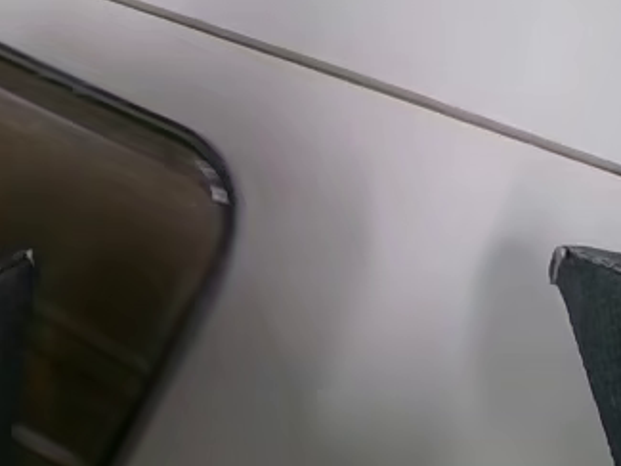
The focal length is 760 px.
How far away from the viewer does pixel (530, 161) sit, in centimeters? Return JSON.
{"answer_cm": 13.6}

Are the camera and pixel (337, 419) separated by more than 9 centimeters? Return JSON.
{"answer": true}

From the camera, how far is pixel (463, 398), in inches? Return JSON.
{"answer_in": 4.4}

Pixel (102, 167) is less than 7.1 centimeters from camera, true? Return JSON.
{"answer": false}

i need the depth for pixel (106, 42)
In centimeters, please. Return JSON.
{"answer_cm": 13.2}

